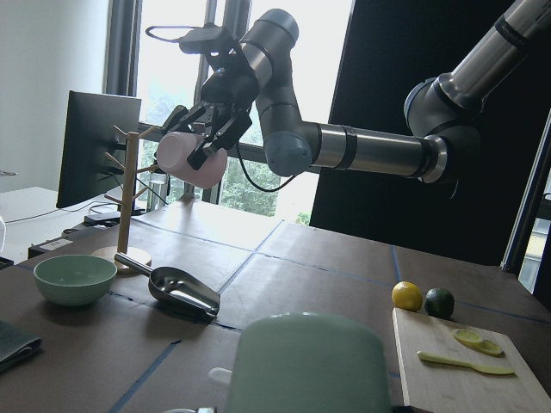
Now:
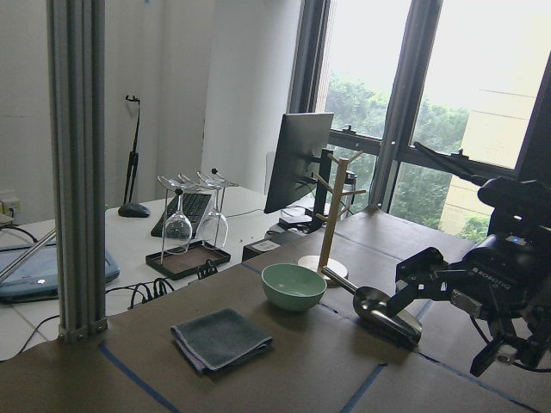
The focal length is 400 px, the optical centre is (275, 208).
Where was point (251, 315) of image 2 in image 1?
[20, 319]
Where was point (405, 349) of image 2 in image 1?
[202, 323]
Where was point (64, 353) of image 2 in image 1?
out of view
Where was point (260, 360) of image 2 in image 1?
[22, 365]
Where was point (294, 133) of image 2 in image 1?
[88, 115]
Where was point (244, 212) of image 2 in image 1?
[40, 213]
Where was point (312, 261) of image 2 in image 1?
[110, 253]
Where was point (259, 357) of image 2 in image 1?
[22, 363]
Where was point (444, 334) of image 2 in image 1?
[244, 302]
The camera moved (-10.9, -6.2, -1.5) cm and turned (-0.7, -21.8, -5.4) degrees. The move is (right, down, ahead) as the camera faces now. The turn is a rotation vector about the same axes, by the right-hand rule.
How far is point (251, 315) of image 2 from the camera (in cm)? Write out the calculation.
Match in image 1: (20, 319)
Lens distortion: small
With the camera's turn undone = (20, 319) rotated by (0.7, 21.8, 5.4) degrees = (192, 284)
Disparity in x = 192 − 251 = -59 px
Pixels from centre = 192 − 275 = -83 px
Depth = (focal length × move right − pixels from centre × move ahead) ÷ disparity = (400 × (-10.9) − (-83) × (-1.5)) ÷ (-59) = (-4360 − 124.5) ÷ (-59) = -4484.5 ÷ (-59) = 76.0 cm
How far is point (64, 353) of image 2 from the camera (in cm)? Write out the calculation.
Match in image 1: out of view, so can't triangulate
Depth ≈ 59.3 cm
